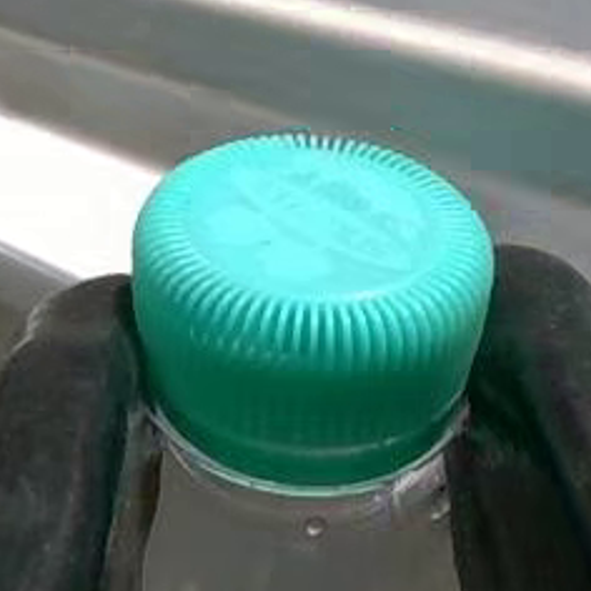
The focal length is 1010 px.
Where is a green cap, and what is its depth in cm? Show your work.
Position in the image: (311, 286)
Endpoints: (136, 310), (484, 310)
Span in the image = 484 - 136 = 348 px
Real span ≈ 2.7 cm
Depth = focal length * real span / span in the image = 1010 * 2.7 / 348 = 7.8 cm
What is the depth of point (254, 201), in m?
0.086
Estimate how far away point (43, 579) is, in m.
0.059
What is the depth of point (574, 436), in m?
0.067
